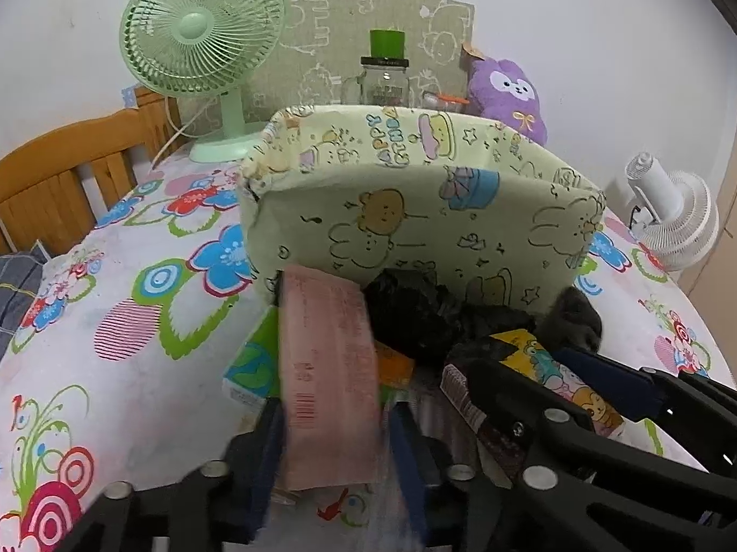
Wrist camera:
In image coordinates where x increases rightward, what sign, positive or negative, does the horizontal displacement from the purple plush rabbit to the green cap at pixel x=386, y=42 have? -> negative
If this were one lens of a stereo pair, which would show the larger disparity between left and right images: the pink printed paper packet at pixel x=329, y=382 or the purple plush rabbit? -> the pink printed paper packet
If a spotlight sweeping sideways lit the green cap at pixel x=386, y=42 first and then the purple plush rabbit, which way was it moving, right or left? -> right
